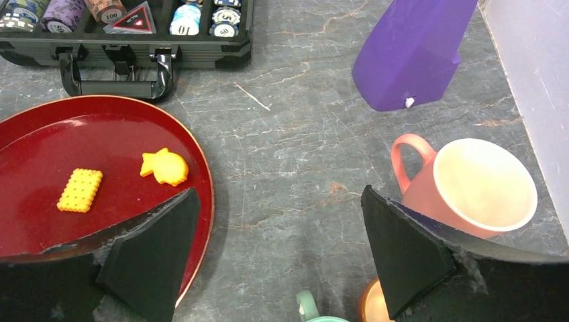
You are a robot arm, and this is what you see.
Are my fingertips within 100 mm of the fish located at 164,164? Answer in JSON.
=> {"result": false}
